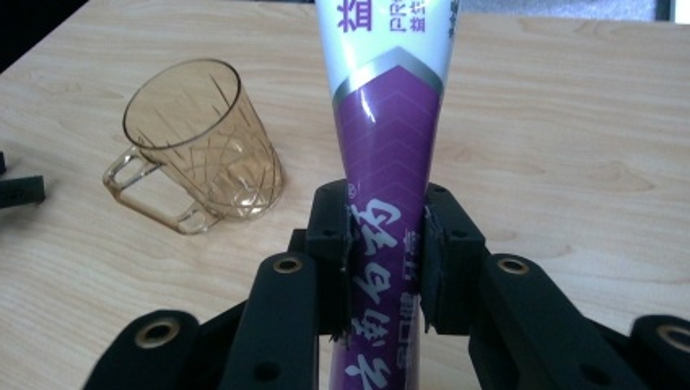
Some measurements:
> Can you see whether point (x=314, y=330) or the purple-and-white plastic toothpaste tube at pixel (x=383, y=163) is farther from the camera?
The purple-and-white plastic toothpaste tube at pixel (x=383, y=163)
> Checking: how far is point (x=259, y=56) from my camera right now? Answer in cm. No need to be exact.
Around 40 cm
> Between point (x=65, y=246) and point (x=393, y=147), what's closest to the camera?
Point (x=393, y=147)
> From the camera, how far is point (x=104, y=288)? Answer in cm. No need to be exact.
Around 27 cm
